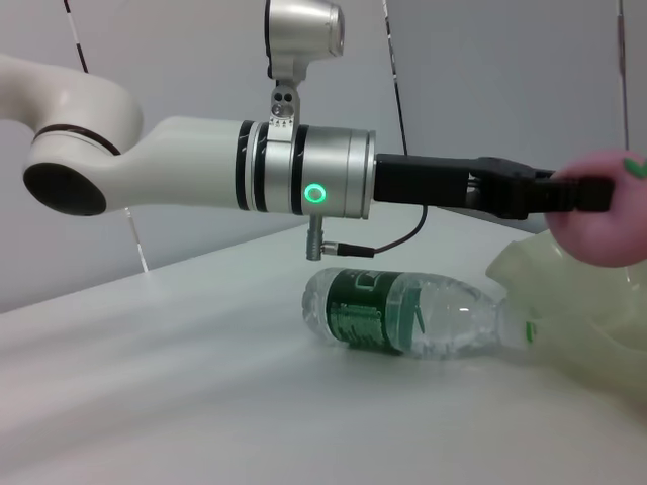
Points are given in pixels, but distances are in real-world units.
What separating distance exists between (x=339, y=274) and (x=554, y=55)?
1.006 feet

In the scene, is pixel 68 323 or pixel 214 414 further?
pixel 68 323

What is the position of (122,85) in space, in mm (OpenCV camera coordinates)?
(-255, -195, 759)

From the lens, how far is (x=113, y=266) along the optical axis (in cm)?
80.9

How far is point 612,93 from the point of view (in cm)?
54.1

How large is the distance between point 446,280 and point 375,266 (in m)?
0.22

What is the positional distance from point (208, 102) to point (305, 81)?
0.14m

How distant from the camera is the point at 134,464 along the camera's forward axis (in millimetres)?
401

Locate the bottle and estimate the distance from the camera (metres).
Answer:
(414, 316), 0.438 metres

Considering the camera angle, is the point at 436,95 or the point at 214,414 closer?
the point at 214,414

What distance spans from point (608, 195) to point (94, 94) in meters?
0.33

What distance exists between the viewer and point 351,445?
0.38m

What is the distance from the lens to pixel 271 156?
1.183 ft

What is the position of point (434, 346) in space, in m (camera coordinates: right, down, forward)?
(0.074, 0.072, 0.433)

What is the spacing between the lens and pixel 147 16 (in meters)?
0.75

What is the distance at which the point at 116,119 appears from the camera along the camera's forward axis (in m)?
0.41

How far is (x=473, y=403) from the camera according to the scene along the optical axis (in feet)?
1.30

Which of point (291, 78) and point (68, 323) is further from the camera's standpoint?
point (68, 323)
